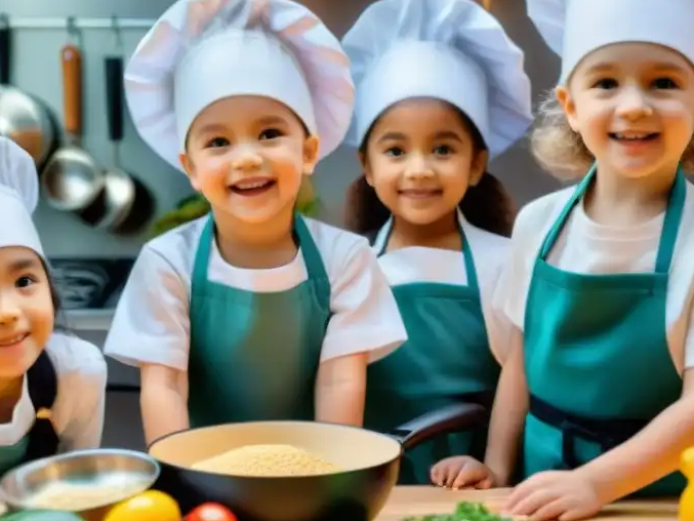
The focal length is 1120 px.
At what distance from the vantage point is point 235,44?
4.00 ft

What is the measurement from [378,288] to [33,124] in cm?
116

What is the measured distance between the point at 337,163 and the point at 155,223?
391 millimetres

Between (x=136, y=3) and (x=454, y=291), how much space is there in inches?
43.1

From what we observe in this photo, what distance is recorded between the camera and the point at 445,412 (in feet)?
4.03

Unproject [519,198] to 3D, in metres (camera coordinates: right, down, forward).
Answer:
(0.35, -0.13, 2.33)

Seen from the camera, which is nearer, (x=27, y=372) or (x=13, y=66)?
(x=27, y=372)

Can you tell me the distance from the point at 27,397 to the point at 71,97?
1.13m

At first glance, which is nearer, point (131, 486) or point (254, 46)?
point (131, 486)

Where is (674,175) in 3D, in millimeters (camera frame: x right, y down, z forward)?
(344, -89, 1202)

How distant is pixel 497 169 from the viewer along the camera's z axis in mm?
2317

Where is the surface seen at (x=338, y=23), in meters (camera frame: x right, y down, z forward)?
(-0.02, -0.48, 2.27)

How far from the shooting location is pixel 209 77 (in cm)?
120

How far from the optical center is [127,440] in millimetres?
1903

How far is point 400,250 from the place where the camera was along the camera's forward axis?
155cm

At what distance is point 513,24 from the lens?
7.53ft

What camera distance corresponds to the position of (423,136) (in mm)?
1488

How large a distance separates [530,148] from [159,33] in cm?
123

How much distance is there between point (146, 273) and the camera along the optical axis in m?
1.26

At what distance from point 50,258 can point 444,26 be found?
1.08m

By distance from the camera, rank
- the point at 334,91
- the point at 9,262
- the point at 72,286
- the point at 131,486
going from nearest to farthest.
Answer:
the point at 131,486
the point at 9,262
the point at 334,91
the point at 72,286

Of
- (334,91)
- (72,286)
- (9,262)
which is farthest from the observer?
(72,286)

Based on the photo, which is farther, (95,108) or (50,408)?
(95,108)
